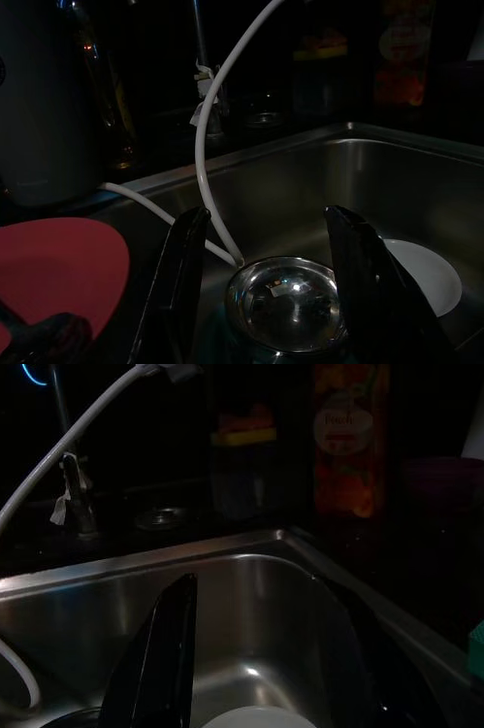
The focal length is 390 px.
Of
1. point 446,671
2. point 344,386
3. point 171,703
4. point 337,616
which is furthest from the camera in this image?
point 344,386

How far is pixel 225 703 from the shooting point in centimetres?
46.8

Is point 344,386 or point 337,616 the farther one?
point 344,386

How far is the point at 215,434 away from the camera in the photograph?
521 mm

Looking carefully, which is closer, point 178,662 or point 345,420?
point 178,662

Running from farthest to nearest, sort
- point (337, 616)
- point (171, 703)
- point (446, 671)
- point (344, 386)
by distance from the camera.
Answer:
1. point (344, 386)
2. point (446, 671)
3. point (337, 616)
4. point (171, 703)

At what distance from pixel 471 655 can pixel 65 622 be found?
39.9 centimetres

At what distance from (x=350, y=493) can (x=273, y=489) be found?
4.08 inches

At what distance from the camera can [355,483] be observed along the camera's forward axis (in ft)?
1.534

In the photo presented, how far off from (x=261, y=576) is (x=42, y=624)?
26.2 centimetres

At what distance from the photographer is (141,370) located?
35.6 centimetres

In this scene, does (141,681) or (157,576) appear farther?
(157,576)

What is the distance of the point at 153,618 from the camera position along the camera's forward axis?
86mm

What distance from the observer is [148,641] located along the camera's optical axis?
0.079 meters

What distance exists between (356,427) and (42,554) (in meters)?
0.410

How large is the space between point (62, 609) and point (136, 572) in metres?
0.093

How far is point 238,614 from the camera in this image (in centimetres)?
49.3

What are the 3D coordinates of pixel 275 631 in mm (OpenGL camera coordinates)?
(39, -104, -482)

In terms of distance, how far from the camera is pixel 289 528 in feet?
1.660

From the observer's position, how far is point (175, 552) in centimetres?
48.2

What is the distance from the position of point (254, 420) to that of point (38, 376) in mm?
285

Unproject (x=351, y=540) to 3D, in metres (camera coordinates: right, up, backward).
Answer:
(0.121, 0.007, -0.438)

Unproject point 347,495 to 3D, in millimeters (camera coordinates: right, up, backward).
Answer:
(128, 62, -477)
